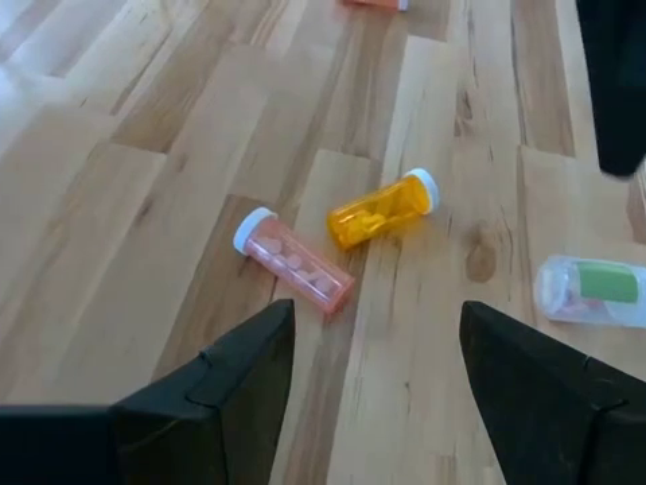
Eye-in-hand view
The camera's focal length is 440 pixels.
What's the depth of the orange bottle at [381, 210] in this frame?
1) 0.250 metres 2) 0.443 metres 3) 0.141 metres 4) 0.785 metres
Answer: 1)
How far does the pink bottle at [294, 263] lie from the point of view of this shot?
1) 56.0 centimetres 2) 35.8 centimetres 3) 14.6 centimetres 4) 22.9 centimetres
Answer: 4)
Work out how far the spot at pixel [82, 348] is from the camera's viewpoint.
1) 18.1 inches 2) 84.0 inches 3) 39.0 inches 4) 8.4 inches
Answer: 4)
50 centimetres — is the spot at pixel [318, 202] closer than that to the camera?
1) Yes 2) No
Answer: 1)
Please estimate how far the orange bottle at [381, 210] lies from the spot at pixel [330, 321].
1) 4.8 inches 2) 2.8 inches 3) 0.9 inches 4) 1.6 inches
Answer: 2)
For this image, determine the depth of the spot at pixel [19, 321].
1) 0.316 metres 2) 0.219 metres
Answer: 2)
